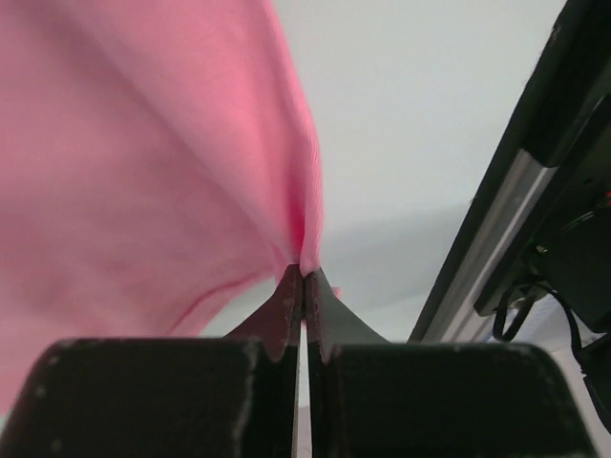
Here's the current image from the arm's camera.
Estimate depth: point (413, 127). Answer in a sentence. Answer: The camera is separated from point (413, 127) by 0.164m.
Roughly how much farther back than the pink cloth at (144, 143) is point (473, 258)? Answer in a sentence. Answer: The depth of point (473, 258) minus the depth of the pink cloth at (144, 143) comes out to 0.151m.
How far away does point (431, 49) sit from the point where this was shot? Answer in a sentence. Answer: Point (431, 49) appears at a camera distance of 0.140m.
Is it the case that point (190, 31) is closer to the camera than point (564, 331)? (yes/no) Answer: yes
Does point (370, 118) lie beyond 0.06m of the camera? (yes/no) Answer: yes
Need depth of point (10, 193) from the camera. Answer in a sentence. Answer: The camera is separated from point (10, 193) by 0.130m.
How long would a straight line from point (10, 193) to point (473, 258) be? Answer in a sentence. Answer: From point (10, 193) to point (473, 258) it is 0.279m.
